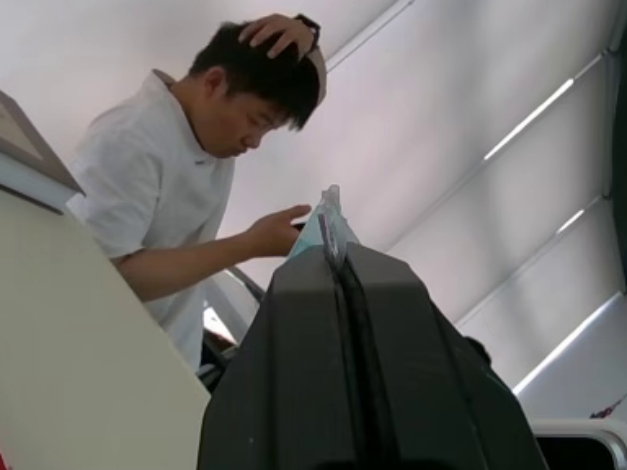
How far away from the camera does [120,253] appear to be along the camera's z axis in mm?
918

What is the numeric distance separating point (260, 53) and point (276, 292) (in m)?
0.935

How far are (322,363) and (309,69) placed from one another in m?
0.957

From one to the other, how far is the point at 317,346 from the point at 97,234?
906 millimetres

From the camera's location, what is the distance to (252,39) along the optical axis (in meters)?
0.966

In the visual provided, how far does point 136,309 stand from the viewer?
738 mm

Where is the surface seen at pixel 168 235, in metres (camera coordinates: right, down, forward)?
(-0.234, 0.001, 1.031)

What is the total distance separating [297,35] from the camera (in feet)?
3.196

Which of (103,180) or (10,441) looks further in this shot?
(103,180)

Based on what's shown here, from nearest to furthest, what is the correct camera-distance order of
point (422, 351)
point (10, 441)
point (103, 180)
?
point (422, 351), point (10, 441), point (103, 180)

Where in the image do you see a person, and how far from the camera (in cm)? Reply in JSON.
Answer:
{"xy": [178, 173], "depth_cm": 100.1}

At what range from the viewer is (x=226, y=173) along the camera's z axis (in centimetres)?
109.4

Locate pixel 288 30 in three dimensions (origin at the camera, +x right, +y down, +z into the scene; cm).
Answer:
(-3.9, -31.6, 97.3)

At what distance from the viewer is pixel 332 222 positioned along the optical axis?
0.343ft

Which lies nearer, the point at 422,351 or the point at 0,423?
the point at 422,351

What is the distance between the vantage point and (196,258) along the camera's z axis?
3.104 ft

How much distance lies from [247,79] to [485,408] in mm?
953

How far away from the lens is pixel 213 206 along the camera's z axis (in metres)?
1.081
